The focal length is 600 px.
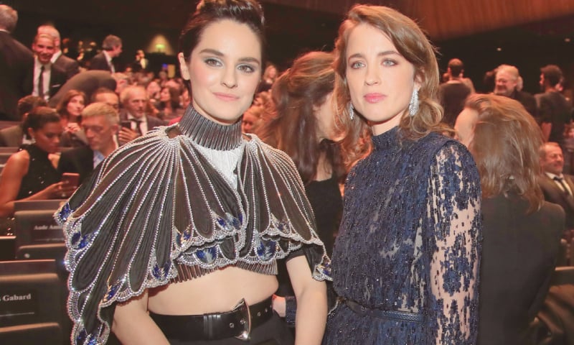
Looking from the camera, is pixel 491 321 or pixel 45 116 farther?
pixel 45 116

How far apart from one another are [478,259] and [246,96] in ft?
2.48

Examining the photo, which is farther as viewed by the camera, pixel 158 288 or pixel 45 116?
pixel 45 116

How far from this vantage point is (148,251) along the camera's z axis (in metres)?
1.52

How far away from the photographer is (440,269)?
145 cm

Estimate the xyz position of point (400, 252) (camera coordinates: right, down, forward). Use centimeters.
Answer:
(29, 20, 154)

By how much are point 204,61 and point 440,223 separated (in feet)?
2.50

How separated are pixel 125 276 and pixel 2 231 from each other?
7.35 ft

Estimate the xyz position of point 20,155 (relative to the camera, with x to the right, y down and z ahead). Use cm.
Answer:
(-173, -11, 388)

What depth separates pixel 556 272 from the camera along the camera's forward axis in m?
2.93

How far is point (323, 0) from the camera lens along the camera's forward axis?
1210 cm

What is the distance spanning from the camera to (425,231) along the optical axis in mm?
1494

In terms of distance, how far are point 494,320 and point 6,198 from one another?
300 centimetres

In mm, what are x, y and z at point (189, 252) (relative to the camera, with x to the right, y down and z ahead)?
(-255, 210, 1575)

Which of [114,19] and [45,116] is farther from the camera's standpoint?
[114,19]

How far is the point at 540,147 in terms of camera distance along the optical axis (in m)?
2.42

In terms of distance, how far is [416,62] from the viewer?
166 cm

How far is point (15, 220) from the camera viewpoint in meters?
2.94

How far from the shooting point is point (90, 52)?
10.7 metres

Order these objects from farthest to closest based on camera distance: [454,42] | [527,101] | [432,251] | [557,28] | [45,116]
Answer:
1. [454,42]
2. [557,28]
3. [527,101]
4. [45,116]
5. [432,251]

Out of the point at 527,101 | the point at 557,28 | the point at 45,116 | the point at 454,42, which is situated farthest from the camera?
the point at 454,42

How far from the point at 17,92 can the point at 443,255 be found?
544 centimetres

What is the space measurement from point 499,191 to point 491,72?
5.85 metres
